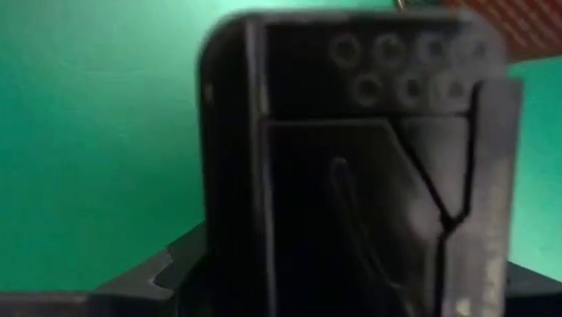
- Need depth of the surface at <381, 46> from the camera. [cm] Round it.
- 5 cm
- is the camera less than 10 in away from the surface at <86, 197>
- Yep
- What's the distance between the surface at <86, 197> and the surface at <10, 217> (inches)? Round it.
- 1 in
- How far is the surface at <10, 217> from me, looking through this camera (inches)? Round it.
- 4 in
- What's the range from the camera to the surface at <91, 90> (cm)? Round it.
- 11 cm
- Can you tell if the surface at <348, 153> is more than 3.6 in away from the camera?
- Nope
